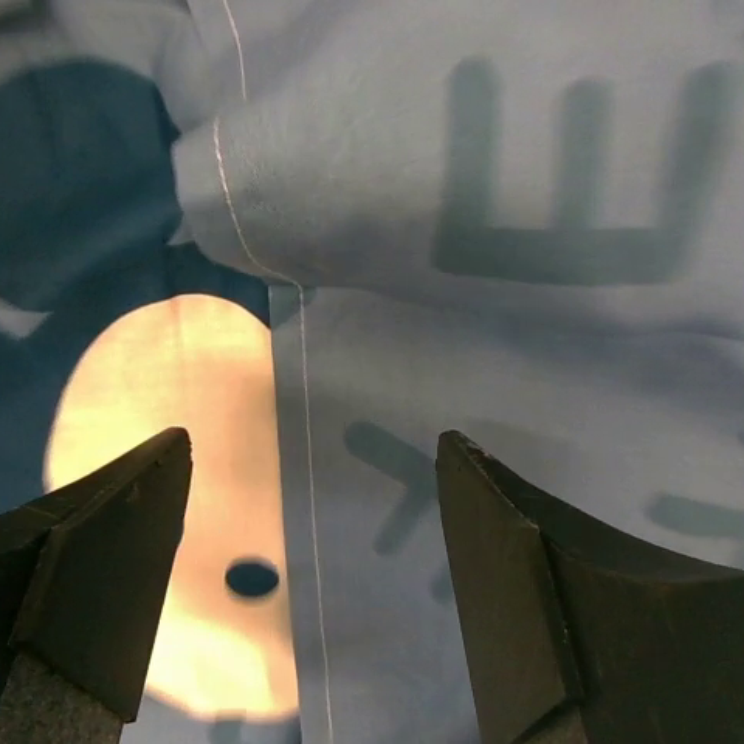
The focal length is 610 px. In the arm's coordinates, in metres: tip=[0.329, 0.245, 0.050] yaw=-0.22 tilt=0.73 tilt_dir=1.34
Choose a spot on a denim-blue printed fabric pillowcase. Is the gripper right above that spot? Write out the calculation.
Denim-blue printed fabric pillowcase: at (563, 192)
Going straight down, the gripper lands at: (314, 417)
Error right in the picture: about 0.053 m
Error up in the picture: about 0.058 m
Picture right, in the arm's axes = (cos(yaw), sin(yaw)) = (cos(-0.22), sin(-0.22)) = (0.976, -0.218)
Picture up, in the arm's axes = (-sin(yaw), cos(yaw)) = (0.218, 0.976)
Move = error right * picture right + error up * picture up = 0.053 * (0.976, -0.218) + 0.058 * (0.218, 0.976) = (0.064, 0.045) m
Target = tip + move = (0.329, 0.245) + (0.064, 0.045) = (0.393, 0.290) m
Length of the move = sqrt(0.064^2 + 0.045^2) = 0.078 m
Lined up (within 0.02 m)? 0.078 >= 0.02, so no
